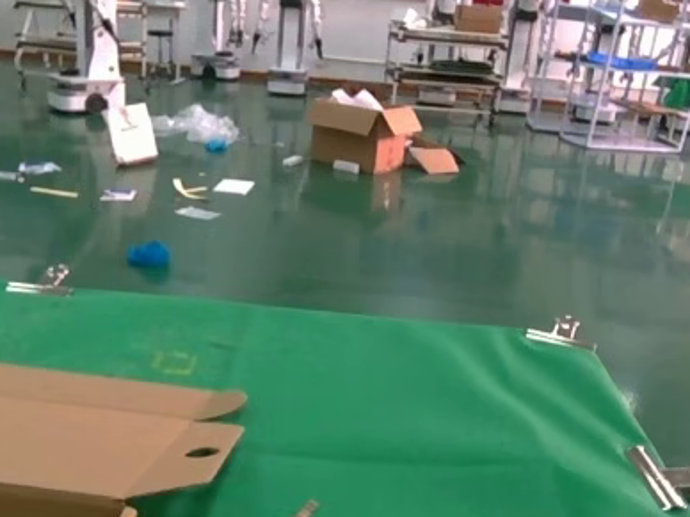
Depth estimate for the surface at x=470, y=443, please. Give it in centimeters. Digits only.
58.7
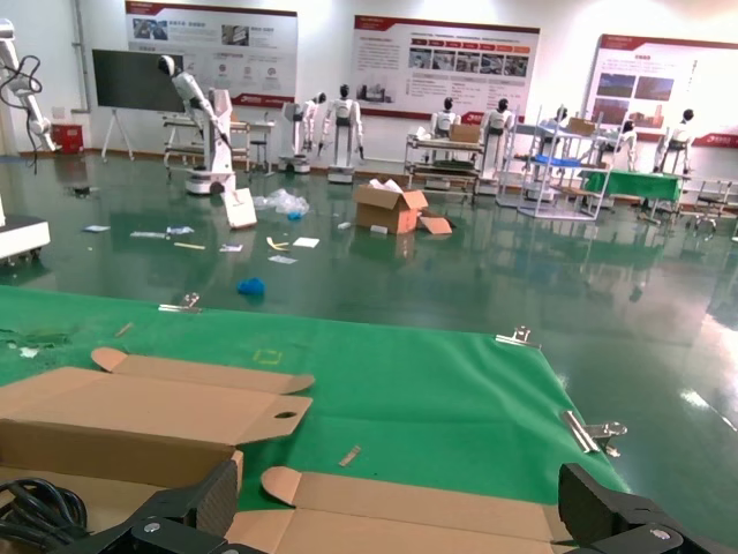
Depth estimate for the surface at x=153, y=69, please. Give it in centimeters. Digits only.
628.5
